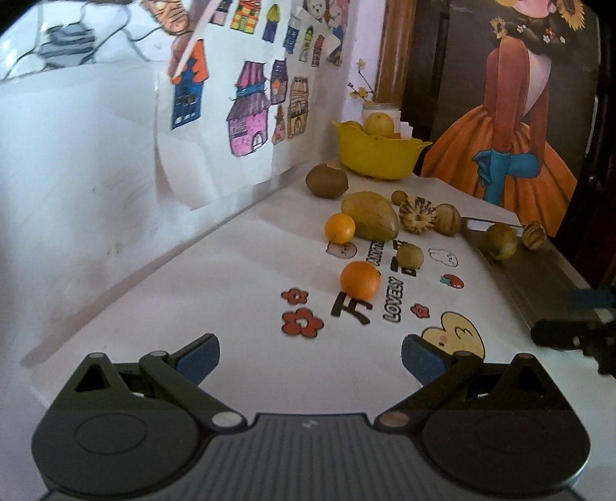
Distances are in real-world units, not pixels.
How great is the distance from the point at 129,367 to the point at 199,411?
0.130 ft

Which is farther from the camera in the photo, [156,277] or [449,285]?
[449,285]

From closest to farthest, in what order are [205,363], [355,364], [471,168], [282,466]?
[282,466], [205,363], [355,364], [471,168]

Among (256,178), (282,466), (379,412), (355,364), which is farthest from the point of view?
(256,178)

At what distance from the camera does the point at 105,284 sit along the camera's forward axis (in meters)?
0.181

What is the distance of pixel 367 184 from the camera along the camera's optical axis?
1.737 feet

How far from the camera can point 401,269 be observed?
290 millimetres

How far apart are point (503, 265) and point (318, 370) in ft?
1.028

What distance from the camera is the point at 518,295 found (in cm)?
27.6

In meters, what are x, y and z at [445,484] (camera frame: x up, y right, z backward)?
(-0.039, 0.025, -0.037)

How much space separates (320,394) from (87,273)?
18.3cm

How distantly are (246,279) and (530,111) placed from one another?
1005 millimetres

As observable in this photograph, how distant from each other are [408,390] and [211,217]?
0.835 feet

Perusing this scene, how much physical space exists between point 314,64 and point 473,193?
71.4 cm

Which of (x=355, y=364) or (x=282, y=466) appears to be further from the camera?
(x=355, y=364)

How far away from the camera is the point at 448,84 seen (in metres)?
0.683

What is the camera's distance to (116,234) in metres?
0.181

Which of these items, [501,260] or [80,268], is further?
[501,260]

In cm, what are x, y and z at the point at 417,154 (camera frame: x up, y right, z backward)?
(23.6, 22.4, -53.2)

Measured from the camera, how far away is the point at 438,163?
83.5 cm

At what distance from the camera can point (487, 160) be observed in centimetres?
76.4

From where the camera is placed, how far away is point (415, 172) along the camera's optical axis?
2.880ft

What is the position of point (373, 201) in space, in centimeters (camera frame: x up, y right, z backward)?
(7.6, 7.2, -31.2)
